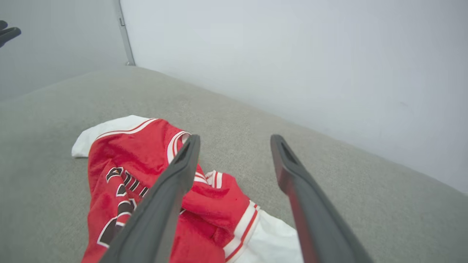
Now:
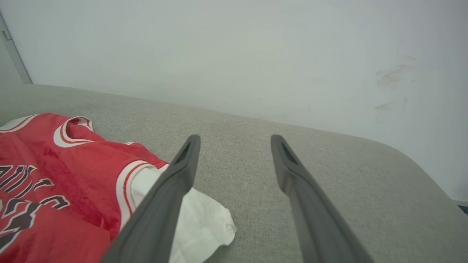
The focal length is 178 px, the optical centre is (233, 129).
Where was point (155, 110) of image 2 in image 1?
[231, 111]
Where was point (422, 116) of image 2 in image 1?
out of view
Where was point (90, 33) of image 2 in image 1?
[186, 31]
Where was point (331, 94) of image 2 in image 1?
[414, 123]
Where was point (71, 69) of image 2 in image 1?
[166, 58]
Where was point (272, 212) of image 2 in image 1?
hidden
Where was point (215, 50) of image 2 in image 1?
[293, 59]
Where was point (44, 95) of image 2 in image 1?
[150, 82]
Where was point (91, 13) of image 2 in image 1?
[190, 14]
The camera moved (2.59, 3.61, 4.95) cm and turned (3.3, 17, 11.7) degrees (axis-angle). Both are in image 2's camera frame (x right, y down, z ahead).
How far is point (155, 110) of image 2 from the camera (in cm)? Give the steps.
Match in image 1: (231, 111)
Lens distortion: small
Corrected for the turn = (231, 111) rotated by (-3.3, -17, -11.7) degrees = (174, 127)
Disparity in x = 174 - 155 = 19 px
Pixels from centre = 174 - 233 = -59 px
Depth = (focal length × move right - pixels from centre × move ahead) / disparity = (178 × 2.59 - (-59) × 4.95) / 19 = (461.02 - (-292.05)) / 19 = 753.07 / 19 = 39.6 cm
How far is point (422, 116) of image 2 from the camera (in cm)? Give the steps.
Match in image 1: out of view, so can't triangulate
Estimated depth ≈ 51.1 cm
